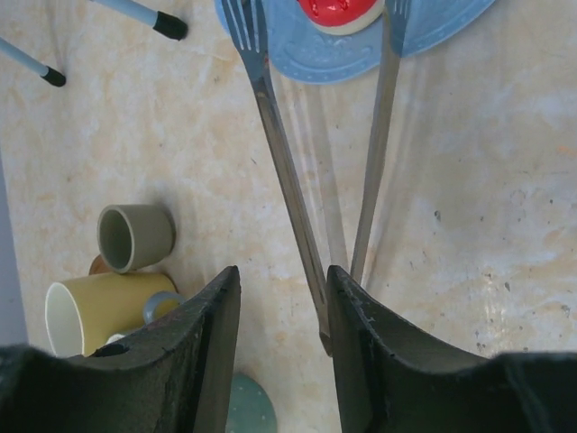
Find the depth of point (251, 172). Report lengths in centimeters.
33.3
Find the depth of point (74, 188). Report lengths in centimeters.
52.7
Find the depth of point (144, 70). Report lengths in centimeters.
40.8
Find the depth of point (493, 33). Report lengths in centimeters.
21.4
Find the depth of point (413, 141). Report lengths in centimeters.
24.7
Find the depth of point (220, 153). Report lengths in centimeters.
35.3
